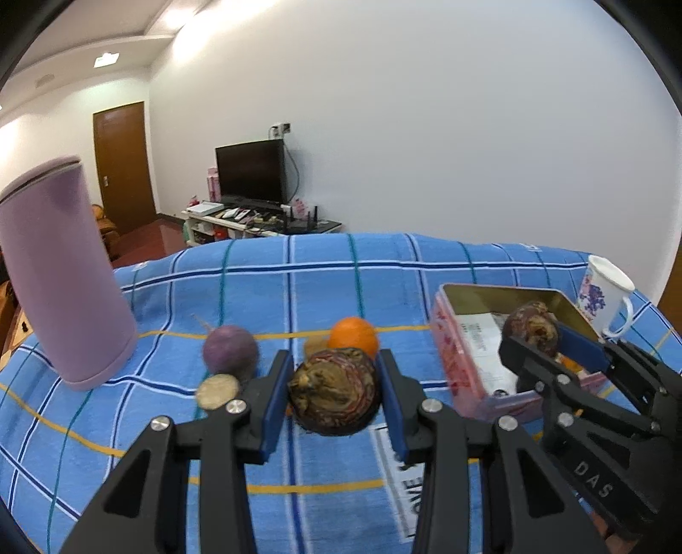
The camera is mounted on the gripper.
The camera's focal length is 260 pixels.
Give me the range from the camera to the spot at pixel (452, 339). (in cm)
21.6 centimetres
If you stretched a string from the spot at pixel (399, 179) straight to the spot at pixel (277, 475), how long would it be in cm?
140.5 centimetres
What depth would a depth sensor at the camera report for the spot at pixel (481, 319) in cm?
28.4 centimetres
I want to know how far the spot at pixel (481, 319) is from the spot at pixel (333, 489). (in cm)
25.4 centimetres
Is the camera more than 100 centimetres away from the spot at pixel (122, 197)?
yes
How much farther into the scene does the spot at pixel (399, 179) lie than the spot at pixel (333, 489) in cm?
114.4 centimetres
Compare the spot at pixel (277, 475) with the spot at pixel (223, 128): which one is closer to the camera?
the spot at pixel (277, 475)
